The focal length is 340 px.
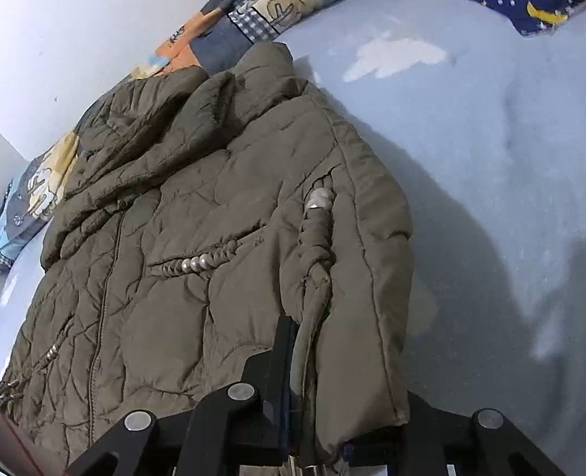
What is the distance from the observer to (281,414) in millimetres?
74

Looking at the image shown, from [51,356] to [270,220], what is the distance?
0.307m

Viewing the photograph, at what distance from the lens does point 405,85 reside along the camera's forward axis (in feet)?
0.965

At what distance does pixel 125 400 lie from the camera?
0.198 m

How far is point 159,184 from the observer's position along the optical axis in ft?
1.178

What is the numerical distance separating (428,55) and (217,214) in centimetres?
28.4

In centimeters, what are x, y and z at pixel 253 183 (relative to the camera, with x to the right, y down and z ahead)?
(-3.0, -4.2, 25.8)

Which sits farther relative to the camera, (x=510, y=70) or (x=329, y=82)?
(x=329, y=82)

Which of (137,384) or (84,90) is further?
(84,90)

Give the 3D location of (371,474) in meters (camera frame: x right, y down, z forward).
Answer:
(0.037, 0.115, 0.130)

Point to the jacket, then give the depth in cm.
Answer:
(183,244), 25.8 cm

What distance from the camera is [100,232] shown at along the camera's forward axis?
379mm

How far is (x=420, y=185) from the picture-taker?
0.705 feet

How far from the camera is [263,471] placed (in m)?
0.115

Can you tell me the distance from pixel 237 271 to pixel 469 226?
14.2 centimetres

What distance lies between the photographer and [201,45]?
0.663m

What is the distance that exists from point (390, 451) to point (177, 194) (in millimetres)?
308

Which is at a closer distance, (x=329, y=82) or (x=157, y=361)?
(x=157, y=361)
